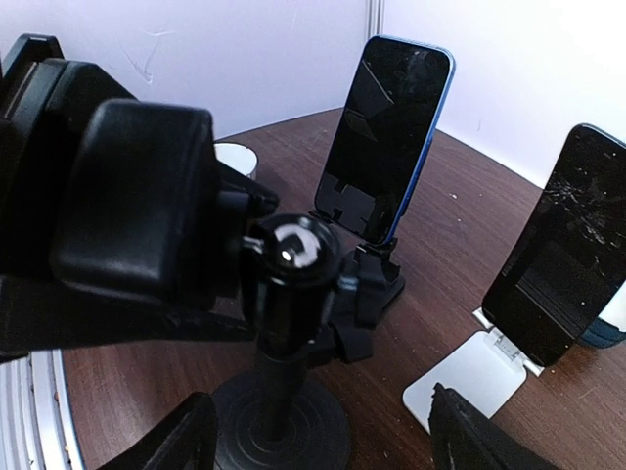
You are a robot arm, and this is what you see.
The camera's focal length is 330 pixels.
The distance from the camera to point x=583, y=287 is 14.6 centimetres.
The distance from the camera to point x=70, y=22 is 35.1 centimetres.
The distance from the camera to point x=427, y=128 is 19.9 centimetres.
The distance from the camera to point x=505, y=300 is 19.6 centimetres.
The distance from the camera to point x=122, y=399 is 22.7 centimetres.
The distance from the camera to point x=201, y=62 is 53.2 centimetres.
